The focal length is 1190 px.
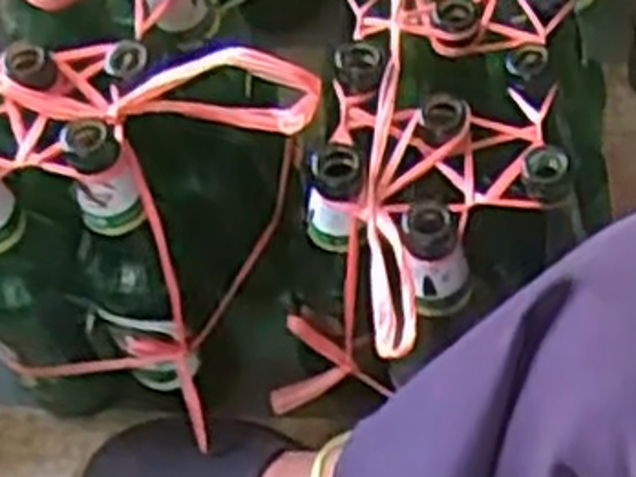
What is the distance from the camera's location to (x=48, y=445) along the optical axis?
824 millimetres

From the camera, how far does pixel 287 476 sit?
2.338 ft

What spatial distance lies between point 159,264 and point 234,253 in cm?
11.3

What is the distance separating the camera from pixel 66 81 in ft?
2.18

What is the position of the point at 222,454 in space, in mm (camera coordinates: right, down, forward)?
(-58, 132, 757)

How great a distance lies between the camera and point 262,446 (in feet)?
2.50

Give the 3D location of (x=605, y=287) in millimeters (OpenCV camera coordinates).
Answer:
(86, 15, 348)

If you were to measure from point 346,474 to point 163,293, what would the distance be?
0.17 metres

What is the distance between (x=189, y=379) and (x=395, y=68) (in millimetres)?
250

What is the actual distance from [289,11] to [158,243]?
363 millimetres

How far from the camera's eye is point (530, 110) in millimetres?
629

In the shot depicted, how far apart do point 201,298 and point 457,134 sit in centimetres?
26.6

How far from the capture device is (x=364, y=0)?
0.69 metres

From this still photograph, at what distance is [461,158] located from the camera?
24.60 inches

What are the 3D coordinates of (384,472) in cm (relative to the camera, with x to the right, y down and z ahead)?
(3.0, 10.2, 52.9)

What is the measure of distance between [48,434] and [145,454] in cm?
7.9

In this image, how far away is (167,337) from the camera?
73.8 cm

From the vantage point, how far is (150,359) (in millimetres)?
760
